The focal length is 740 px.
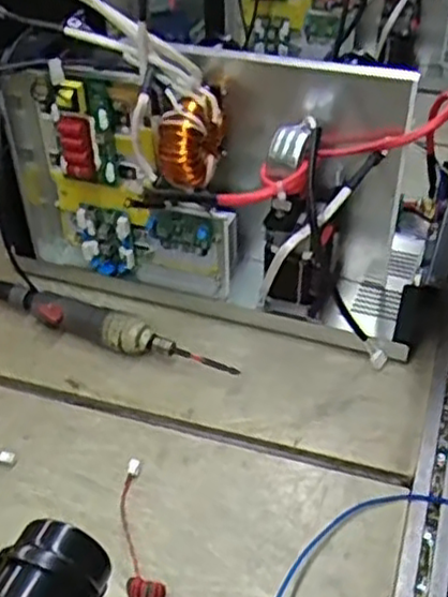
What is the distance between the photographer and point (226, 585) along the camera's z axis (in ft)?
1.905

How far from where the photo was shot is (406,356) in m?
0.771

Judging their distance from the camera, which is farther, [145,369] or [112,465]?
[145,369]

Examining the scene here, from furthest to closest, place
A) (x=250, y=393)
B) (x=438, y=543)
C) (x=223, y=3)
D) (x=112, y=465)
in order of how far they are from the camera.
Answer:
1. (x=223, y=3)
2. (x=250, y=393)
3. (x=112, y=465)
4. (x=438, y=543)

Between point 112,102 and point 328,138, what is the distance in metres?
0.229

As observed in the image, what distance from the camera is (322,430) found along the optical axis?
715mm

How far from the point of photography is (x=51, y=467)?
2.231 ft

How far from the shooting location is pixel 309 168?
726mm

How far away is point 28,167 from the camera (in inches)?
33.43

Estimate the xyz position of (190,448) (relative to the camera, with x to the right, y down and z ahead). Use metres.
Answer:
(-0.032, 0.142, 0.695)

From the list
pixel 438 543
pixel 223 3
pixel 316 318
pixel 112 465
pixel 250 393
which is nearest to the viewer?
pixel 438 543

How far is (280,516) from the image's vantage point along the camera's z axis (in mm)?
633

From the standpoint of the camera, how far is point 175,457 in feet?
2.253

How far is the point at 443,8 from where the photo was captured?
4.329ft

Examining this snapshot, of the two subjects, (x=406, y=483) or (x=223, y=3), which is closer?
(x=406, y=483)

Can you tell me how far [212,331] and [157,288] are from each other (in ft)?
0.312

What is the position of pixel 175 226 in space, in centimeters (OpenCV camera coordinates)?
(-5.3, -7.8, 81.2)

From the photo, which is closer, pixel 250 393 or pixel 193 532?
pixel 193 532

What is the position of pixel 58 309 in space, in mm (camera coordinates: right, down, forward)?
(-180, 12, 802)

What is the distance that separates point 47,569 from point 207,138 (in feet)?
1.700

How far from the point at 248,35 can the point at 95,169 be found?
0.670 m

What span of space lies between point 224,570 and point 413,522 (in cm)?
17.0

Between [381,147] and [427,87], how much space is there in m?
0.607
